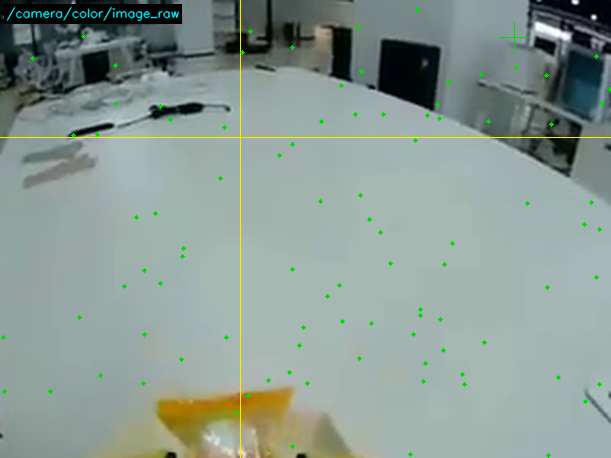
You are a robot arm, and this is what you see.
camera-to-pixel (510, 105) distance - 277.9 cm.
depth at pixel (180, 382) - 29.5 cm.
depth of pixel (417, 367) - 33.1 cm.
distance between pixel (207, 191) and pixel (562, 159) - 326.8 cm.
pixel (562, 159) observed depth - 283.0 cm.
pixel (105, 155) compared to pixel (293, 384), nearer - Pixel (293, 384).
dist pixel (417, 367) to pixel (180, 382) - 20.4 cm.
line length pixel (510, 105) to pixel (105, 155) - 300.8 cm.
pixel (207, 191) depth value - 59.0 cm.
